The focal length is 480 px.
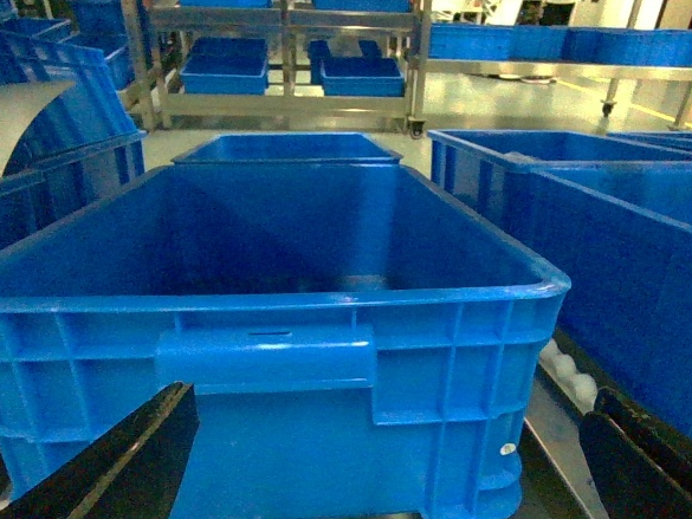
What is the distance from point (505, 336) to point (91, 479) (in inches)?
8.55

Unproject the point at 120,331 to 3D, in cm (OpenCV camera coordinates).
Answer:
(-11.0, 3.5, 23.1)

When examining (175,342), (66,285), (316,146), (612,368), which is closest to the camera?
(175,342)

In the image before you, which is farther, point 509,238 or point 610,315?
point 610,315

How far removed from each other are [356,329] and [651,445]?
16.5cm

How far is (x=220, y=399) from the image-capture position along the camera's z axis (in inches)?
9.72

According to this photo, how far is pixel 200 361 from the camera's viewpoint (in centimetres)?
22.3

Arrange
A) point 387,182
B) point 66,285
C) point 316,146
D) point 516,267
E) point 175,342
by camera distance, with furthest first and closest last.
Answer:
1. point 316,146
2. point 387,182
3. point 66,285
4. point 516,267
5. point 175,342

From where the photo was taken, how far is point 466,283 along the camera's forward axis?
391mm

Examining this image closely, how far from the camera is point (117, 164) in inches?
35.79

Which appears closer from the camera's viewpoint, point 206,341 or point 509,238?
point 206,341

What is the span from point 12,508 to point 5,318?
189mm

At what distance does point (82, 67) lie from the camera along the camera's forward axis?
85.3 centimetres

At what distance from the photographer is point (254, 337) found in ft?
0.76

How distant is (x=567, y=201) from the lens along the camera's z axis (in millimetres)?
537

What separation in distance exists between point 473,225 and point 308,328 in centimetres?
19.8

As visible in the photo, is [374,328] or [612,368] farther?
[612,368]

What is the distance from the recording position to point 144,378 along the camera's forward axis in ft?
0.80

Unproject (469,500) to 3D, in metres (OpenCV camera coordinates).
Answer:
(0.078, 0.153, 0.294)

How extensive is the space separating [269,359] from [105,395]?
94 mm

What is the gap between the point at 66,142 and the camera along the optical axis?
0.73m

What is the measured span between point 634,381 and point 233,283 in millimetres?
493

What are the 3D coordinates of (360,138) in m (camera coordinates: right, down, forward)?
(0.029, -0.253, 1.013)
